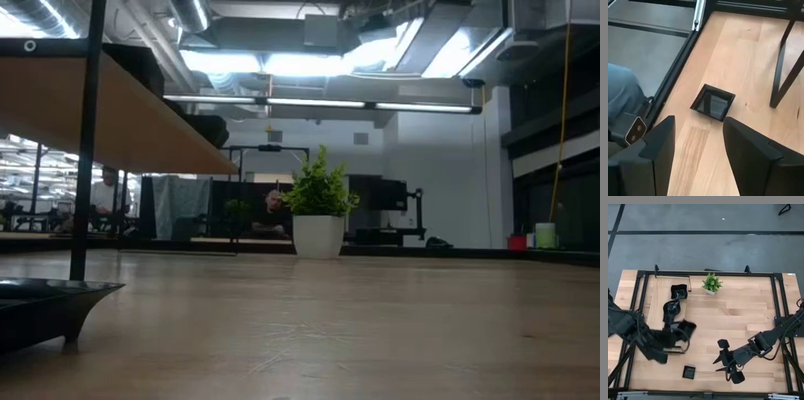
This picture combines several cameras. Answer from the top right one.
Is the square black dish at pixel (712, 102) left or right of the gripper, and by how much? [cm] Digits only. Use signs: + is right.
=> 4.2
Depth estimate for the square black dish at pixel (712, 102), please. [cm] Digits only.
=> 32.1
